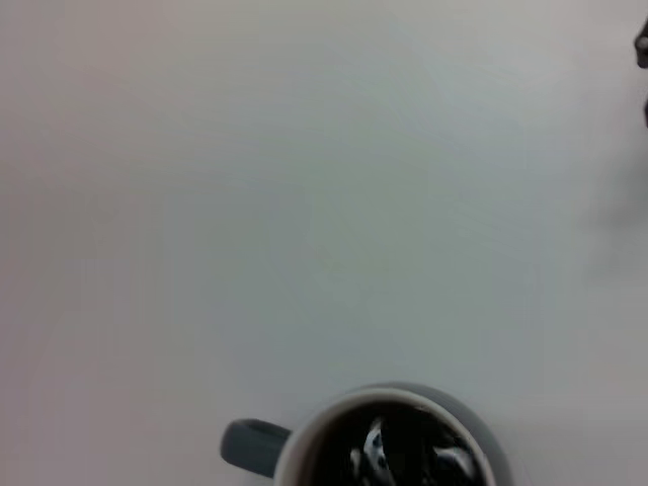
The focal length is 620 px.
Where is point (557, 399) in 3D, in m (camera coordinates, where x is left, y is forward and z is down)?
(-0.111, 0.289, 0.072)

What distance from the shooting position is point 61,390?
357mm

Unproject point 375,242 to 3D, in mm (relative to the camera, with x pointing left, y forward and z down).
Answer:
(-31, 334, -2)

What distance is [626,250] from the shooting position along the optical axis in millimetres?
300

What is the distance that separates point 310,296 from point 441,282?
70 millimetres

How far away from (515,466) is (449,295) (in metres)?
0.085

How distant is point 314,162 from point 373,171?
35mm

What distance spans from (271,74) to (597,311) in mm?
229

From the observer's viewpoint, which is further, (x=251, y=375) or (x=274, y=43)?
(x=274, y=43)

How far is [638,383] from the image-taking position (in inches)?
11.12

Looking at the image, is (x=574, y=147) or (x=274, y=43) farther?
(x=274, y=43)

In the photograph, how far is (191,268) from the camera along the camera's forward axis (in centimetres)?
35.8

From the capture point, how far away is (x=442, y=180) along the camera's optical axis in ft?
1.096

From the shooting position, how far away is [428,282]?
1.050 feet

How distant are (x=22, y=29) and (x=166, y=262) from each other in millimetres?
224

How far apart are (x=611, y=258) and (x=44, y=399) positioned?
0.315m

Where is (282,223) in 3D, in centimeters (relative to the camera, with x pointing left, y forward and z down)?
(2.0, 35.1, -1.3)

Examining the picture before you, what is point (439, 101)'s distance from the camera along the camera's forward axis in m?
0.348

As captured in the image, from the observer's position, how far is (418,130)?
1.137ft

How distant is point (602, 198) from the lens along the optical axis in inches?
12.21
